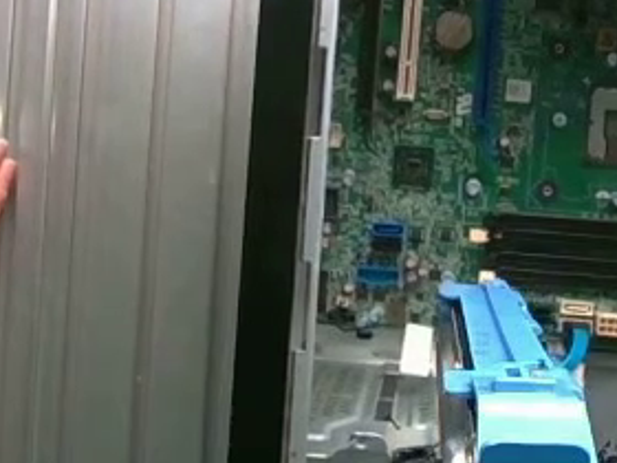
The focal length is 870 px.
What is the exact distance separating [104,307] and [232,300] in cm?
7.1

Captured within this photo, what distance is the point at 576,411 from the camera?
14.1cm

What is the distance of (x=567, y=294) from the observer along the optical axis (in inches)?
17.61

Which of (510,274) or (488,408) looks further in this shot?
(510,274)

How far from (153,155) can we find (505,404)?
375mm

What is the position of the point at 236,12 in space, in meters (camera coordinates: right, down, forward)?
(-0.038, -0.119, 0.479)

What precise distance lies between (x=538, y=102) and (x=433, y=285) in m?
0.11

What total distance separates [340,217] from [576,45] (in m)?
0.15

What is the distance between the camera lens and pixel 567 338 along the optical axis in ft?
1.43

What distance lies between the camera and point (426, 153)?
0.45m

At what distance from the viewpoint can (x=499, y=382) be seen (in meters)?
0.15

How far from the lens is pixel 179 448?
1.658 feet

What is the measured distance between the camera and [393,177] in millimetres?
456

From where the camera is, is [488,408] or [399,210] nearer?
[488,408]

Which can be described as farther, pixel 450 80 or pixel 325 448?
pixel 450 80

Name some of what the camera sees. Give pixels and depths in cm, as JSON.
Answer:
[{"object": "disk", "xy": [516, 433], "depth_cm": 13.7}]

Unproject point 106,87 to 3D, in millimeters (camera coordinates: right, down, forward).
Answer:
(-108, -80, 495)

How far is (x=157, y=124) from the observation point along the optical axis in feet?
1.61
